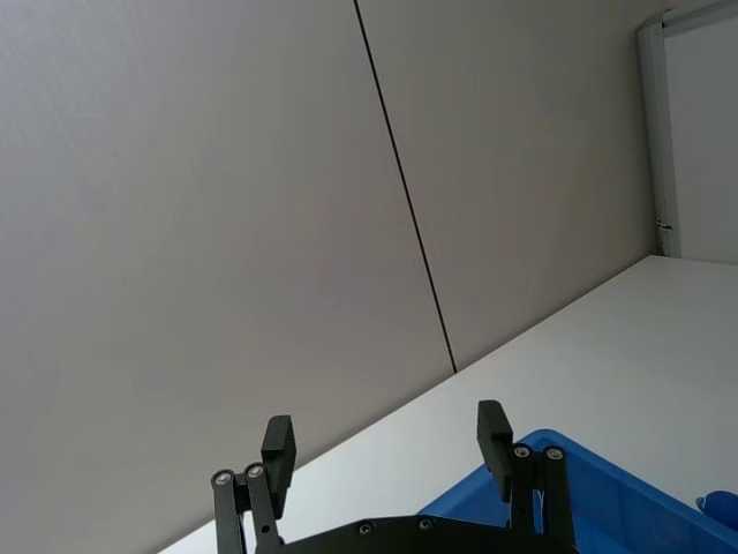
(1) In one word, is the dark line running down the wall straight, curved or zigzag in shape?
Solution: Straight
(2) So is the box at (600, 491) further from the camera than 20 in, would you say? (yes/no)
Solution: No.
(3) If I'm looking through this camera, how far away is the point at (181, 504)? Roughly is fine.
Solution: Approximately 18 in.
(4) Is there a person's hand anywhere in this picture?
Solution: No, none visible.
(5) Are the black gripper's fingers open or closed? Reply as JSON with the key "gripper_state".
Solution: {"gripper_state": "open"}
